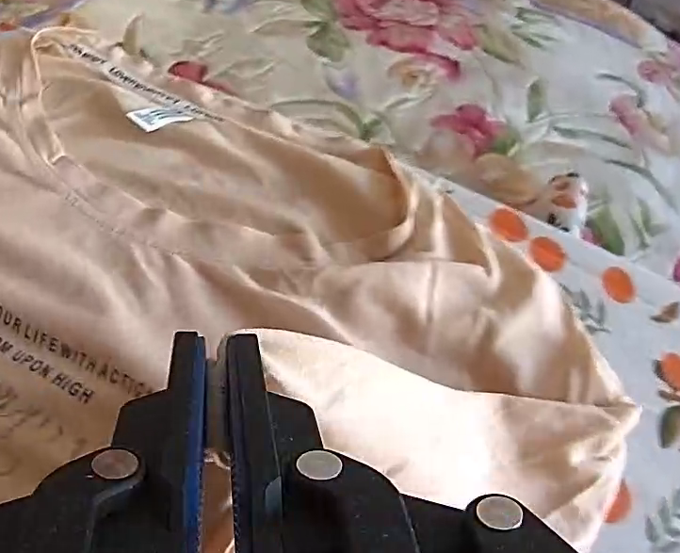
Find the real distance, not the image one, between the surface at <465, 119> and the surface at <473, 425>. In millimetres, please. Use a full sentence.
From the surface at <465, 119> to the surface at <473, 425> it is 597 mm.
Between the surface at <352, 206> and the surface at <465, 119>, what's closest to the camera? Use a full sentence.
Looking at the surface at <352, 206> and the surface at <465, 119>, what sits nearer the lens is the surface at <352, 206>.
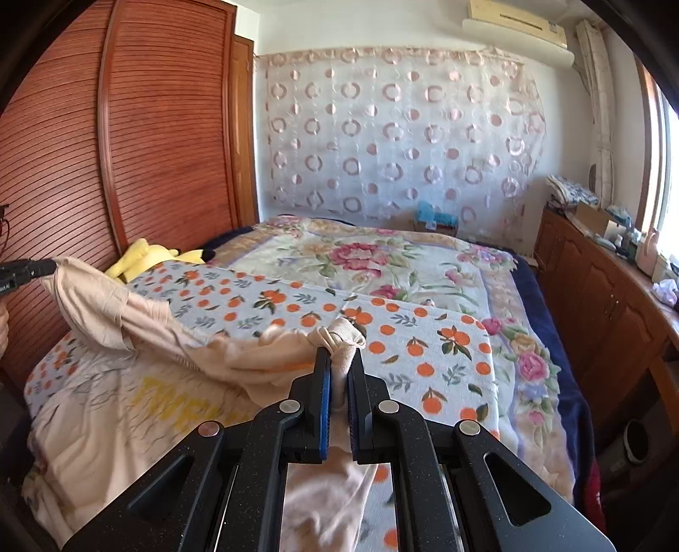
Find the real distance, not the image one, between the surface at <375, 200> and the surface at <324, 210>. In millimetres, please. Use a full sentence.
From the surface at <375, 200> to the surface at <324, 210> it is 430 mm.
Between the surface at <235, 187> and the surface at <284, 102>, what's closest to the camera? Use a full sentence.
Looking at the surface at <235, 187> and the surface at <284, 102>, what sits nearer the lens is the surface at <235, 187>.
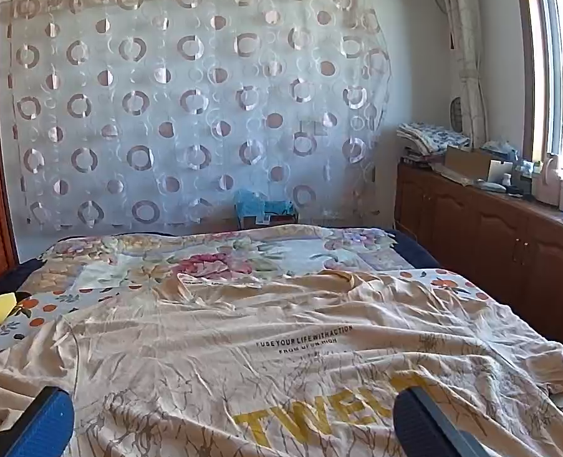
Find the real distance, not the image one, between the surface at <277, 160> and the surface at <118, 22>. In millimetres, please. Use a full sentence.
From the surface at <277, 160> to the surface at <118, 22> it is 1189 mm.
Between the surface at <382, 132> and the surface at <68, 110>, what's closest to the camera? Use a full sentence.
Looking at the surface at <382, 132> and the surface at <68, 110>, what sits nearer the lens is the surface at <68, 110>.
